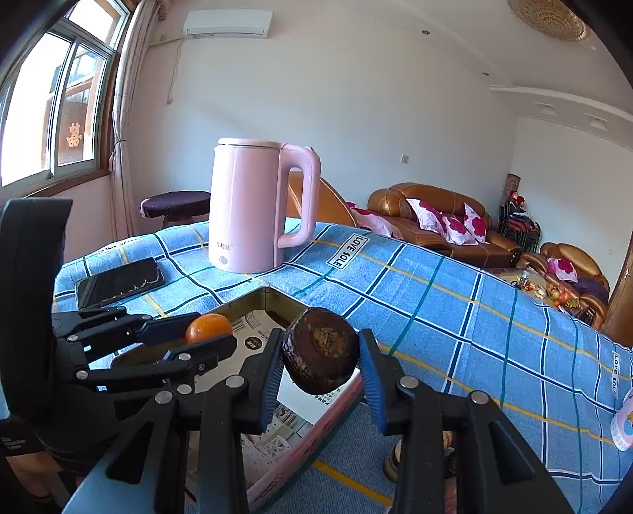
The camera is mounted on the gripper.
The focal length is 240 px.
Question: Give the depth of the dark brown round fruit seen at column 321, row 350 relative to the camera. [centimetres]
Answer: around 9.9 cm

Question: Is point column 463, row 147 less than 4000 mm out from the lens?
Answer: yes

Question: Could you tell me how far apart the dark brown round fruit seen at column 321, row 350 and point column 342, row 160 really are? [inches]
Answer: around 97.1 in

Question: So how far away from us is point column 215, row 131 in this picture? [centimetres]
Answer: around 176.0 cm

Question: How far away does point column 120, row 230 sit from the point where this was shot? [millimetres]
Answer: around 1476 mm

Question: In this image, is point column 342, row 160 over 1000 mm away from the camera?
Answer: yes

